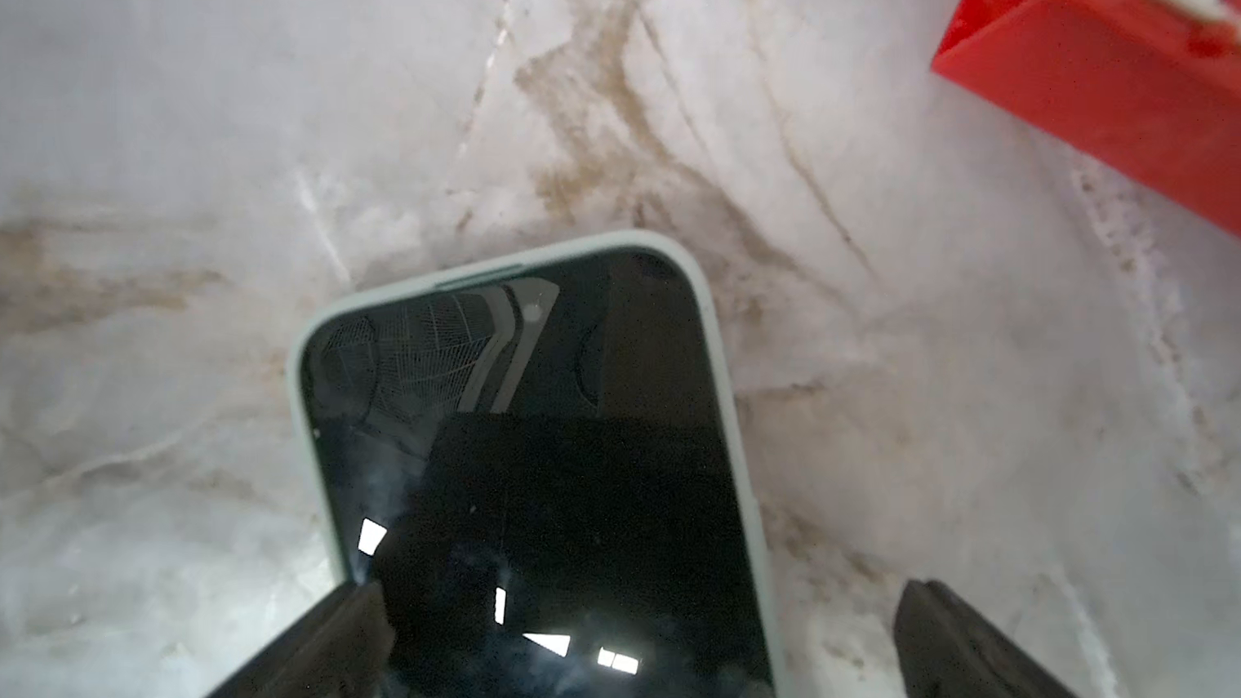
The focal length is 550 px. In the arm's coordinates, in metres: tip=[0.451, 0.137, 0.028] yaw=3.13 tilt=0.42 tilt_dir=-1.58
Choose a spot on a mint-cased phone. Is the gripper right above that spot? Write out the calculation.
Mint-cased phone: at (550, 531)
Where the gripper would land: (648, 600)
Gap right in the picture ≈ -0.017 m
Gap up in the picture ≈ 0.012 m
Picture right, in the arm's axes = (cos(yaw), sin(yaw)) = (cos(3.13), sin(3.13)) = (-1.000, 0.012)
Picture up, in the arm's axes = (-sin(yaw), cos(yaw)) = (-0.012, -1.000)
Move = gap right × picture right + gap up × picture up = -0.017 × (-1.000, 0.012) + 0.012 × (-0.012, -1.000) = (0.017, -0.012) m
Target = tip + move = (0.451, 0.137) + (0.017, -0.012) = (0.468, 0.125) m
Length of the move = √(0.017² + (-0.012)²) = 0.021 m
Lined up (within 0.02 m)? 0.021 ≥ 0.02, so no
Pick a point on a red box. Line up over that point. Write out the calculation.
Red box: at (1195, 90)
Where the gripper would land: (648, 600)
Gap right in the picture ≈ 0.074 m
Gap up in the picture ≈ 0.078 m
Picture right, in the arm's axes = (cos(yaw), sin(yaw)) = (cos(3.13), sin(3.13)) = (-1.000, 0.012)
Picture up, in the arm's axes = (-sin(yaw), cos(yaw)) = (-0.012, -1.000)
Move = gap right × picture right + gap up × picture up = 0.074 × (-1.000, 0.012) + 0.078 × (-0.012, -1.000) = (-0.075, -0.077) m
Target = tip + move = (0.451, 0.137) + (-0.075, -0.077) = (0.376, 0.060) m
Length of the move = √((-0.075)² + (-0.077)²) = 0.107 m
Lined up to begin with (within 0.02 m)? 0.107 ≥ 0.02, so no
